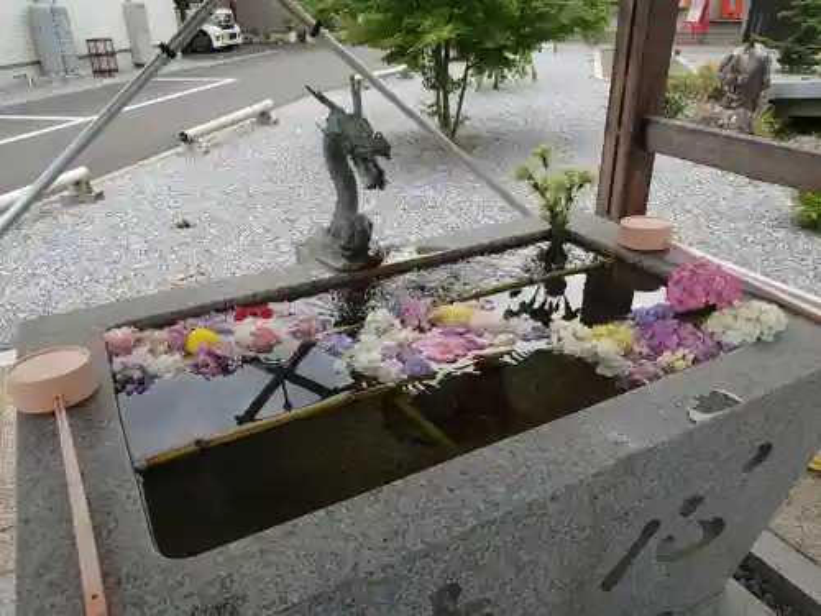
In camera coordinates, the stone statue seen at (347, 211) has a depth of 245.1 centimetres.
